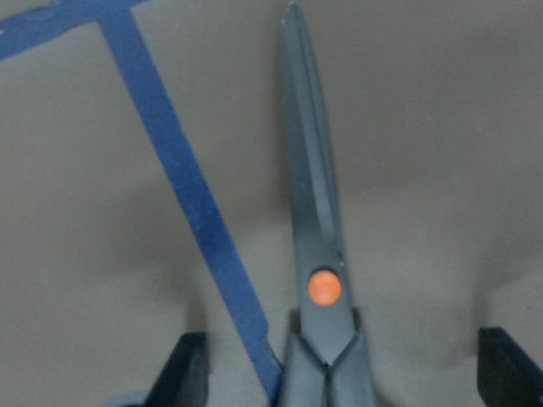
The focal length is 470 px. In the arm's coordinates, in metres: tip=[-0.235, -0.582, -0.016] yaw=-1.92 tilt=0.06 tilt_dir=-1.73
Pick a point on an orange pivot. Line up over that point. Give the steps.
Orange pivot: at (324, 282)
Spot straight below the gripper: (339, 341)
Error right in the picture ≈ -0.007 m
Error up in the picture ≈ 0.027 m
Picture right, in the arm's axes = (cos(yaw), sin(yaw)) = (cos(-1.92), sin(-1.92)) = (-0.342, -0.940)
Picture up, in the arm's axes = (-sin(yaw), cos(yaw)) = (0.940, -0.342)
Move = error right × picture right + error up × picture up = -0.007 × (-0.342, -0.940) + 0.027 × (0.940, -0.342) = (0.028, -0.003) m
Target = tip + move = (-0.235, -0.582) + (0.028, -0.003) = (-0.207, -0.585) m
Length of the move = √(0.028² + (-0.003)²) = 0.028 m
Lined up before the move (within 0.02 m)? 0.028 ≥ 0.02, so no
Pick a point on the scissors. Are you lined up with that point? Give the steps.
Scissors: at (326, 377)
Spot straight below the gripper: (339, 341)
Error right in the picture ≈ -0.007 m
Error up in the picture ≈ -0.001 m
Picture right, in the arm's axes = (cos(yaw), sin(yaw)) = (cos(-1.92), sin(-1.92)) = (-0.342, -0.940)
Picture up, in the arm's axes = (-sin(yaw), cos(yaw)) = (0.940, -0.342)
Move = error right × picture right + error up × picture up = -0.007 × (-0.342, -0.940) + (-0.001) × (0.940, -0.342) = (0.001, 0.007) m
Target = tip + move = (-0.235, -0.582) + (0.001, 0.007) = (-0.234, -0.575) m
Length of the move = √(0.001² + 0.007²) = 0.007 m
Lined up (within 0.02 m)? 0.007 < 0.02, so yes
